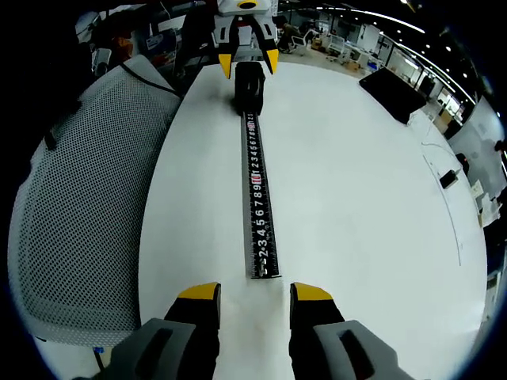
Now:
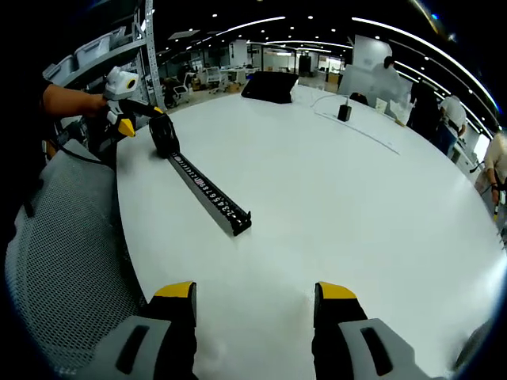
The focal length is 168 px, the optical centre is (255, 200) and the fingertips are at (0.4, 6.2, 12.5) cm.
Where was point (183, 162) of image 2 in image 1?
[254, 135]
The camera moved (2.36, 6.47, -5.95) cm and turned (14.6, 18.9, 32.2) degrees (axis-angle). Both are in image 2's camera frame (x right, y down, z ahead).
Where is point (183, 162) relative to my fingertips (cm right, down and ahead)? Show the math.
In image 1: (254, 135)
Lens distortion: small
Without the rotation = (254, 135) rotated by (-14.6, -18.9, -32.2) degrees = (176, 202)
Parallax in y = 202 - 162 = 40 px
Pixels from centre = 202 - 200 = 2 px
Depth = (focal length * move down - pixels from centre * move ahead) / parallax = (168 * 6.47 - 2 * (-5.95)) / 40 = (1086.96 - (-11.9)) / 40 = 1098.86 / 40 = 27.5 cm
Right of the camera: about -12.8 cm
Down from the camera: about -6.8 cm
Offset = (right, down, depth) - fingertips = (-12.8, -6.8, 27.5) - (0.4, 6.2, 12.5) = (-13.2, -13.0, 15.0) cm
Between the fingers? no
